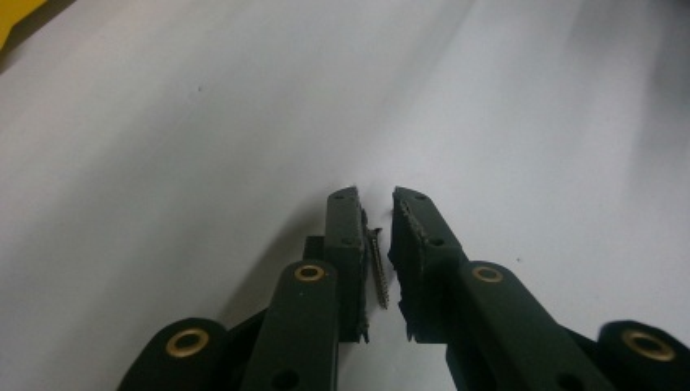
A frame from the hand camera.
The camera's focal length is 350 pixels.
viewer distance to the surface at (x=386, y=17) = 6.2 inches
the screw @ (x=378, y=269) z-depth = 4.4 inches
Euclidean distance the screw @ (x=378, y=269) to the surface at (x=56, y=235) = 3.8 inches
